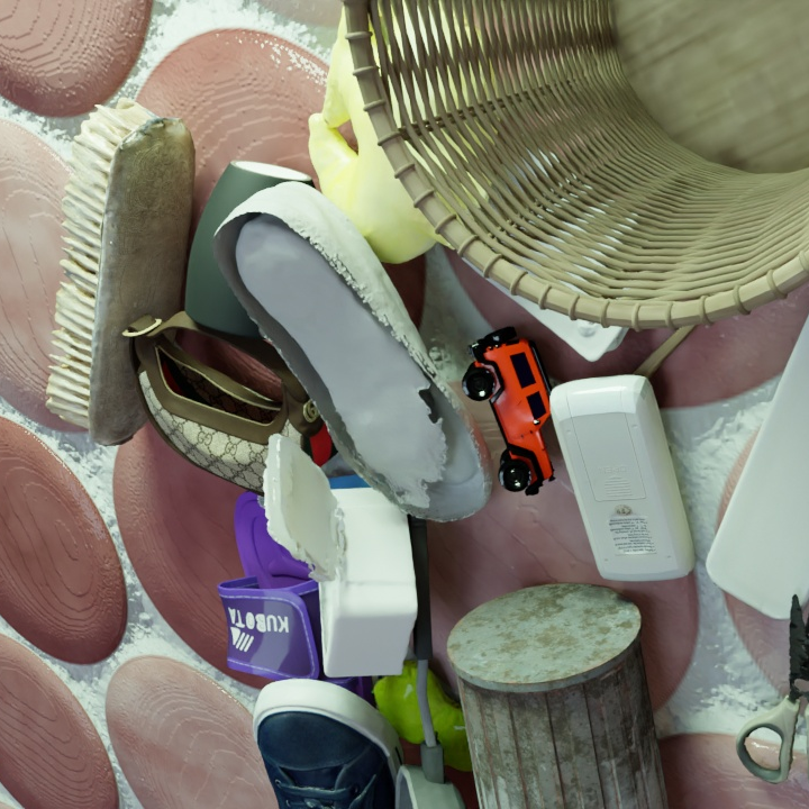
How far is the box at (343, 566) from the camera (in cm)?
67.1
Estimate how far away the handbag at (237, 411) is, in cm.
72.6
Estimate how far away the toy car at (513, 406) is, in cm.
62.7
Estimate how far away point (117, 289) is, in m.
0.719
